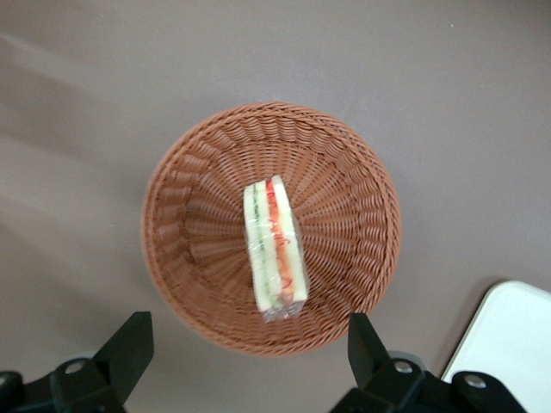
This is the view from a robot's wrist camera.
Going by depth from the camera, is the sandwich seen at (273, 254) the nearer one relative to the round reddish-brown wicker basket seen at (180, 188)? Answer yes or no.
Yes.
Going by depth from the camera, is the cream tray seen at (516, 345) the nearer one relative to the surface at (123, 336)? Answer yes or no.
No.
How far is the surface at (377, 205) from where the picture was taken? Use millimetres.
376
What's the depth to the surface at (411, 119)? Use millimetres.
405
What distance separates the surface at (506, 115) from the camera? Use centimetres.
40.3
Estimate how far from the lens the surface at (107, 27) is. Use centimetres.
39.6
